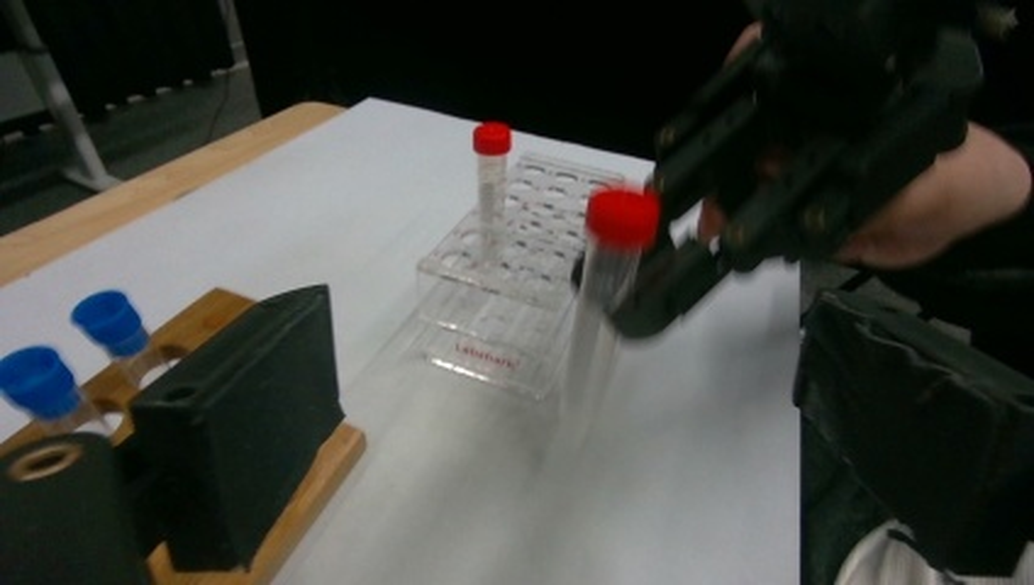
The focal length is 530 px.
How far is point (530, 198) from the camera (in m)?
0.34
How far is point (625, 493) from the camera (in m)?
0.26
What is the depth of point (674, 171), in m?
0.19
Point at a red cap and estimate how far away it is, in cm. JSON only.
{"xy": [623, 213], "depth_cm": 15.1}
